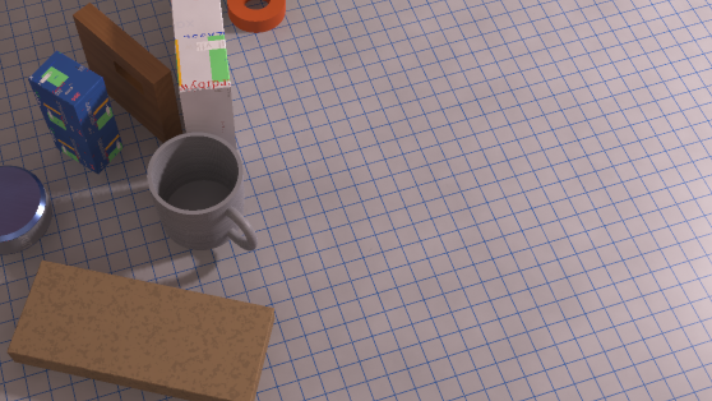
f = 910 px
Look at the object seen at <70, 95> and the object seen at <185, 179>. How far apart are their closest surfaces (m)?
0.070 meters
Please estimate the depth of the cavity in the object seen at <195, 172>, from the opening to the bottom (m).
0.076 meters
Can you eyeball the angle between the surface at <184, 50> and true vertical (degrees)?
90 degrees
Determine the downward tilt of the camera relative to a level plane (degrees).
60 degrees
